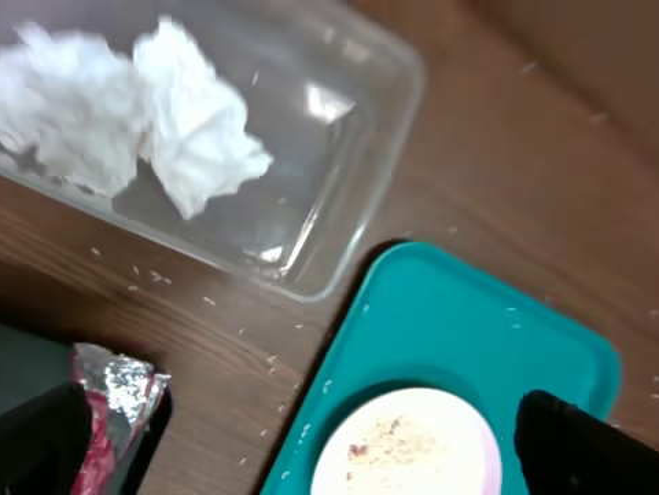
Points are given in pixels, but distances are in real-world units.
Checking: how far is the point at <643, 147> from the point at <383, 39>? Answer in a sentence.
Between the point at <643, 147> and the point at <383, 39>, the distance is 357 mm.
Checking: how far is the point at <622, 345> from the point at <559, 154>? Answer in a sentence.
Between the point at <622, 345> and the point at <559, 154>, the distance is 219 mm.
Checking: how far is the point at <216, 354> from the point at <203, 222>? Answer in a sentence.
Between the point at <216, 354> and the point at <203, 222>, the distance is 113 mm.
camera to the point at <383, 39> distance pls
Answer in a sentence.
The point at <383, 39> has a depth from the camera of 297 mm.
Tell me which of the point at <415, 428> and the point at <643, 147> sits nearer to the lens. Answer in a sentence.
From the camera's viewpoint, the closer of the point at <415, 428> and the point at <643, 147> is the point at <415, 428>.
Less than 230 mm from the camera: is that where the point at <559, 154> is?
No
please estimate depth for the point at <216, 354>
Answer in a sentence.
The camera is separated from the point at <216, 354> by 378 mm.
Is the point at <203, 222> more in the foreground than the point at <622, 345>?
Yes
